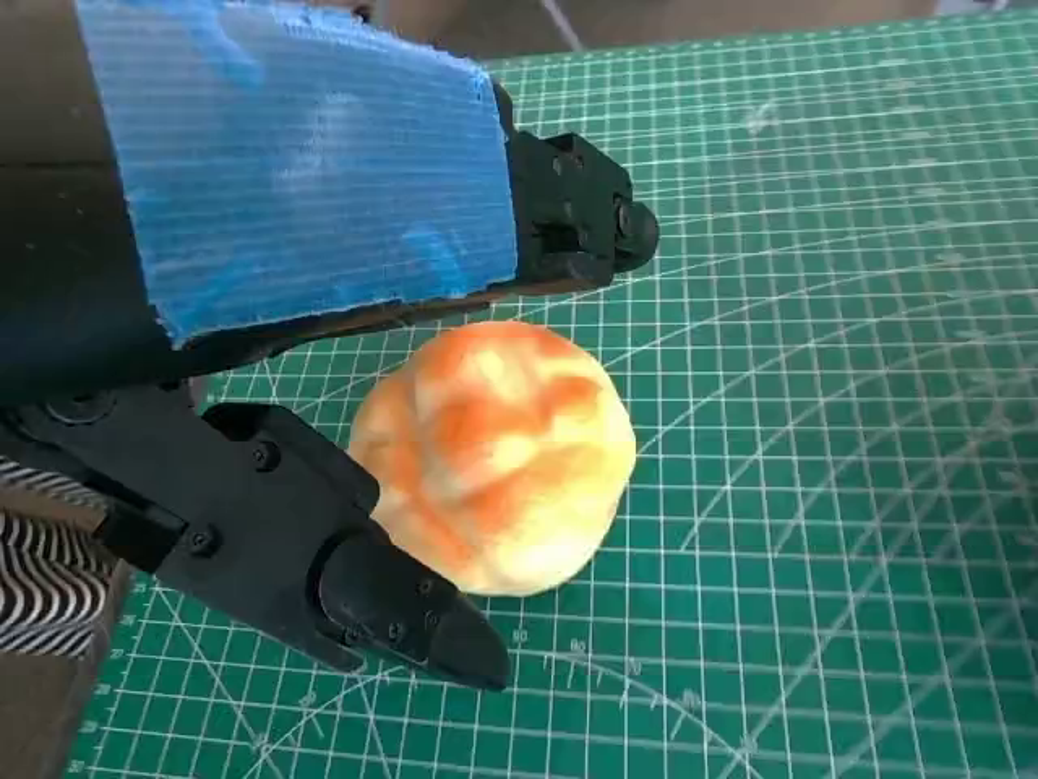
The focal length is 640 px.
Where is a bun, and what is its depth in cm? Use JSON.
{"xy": [495, 456], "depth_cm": 14.8}
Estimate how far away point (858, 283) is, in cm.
21.6
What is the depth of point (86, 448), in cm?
6.8
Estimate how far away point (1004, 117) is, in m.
0.24
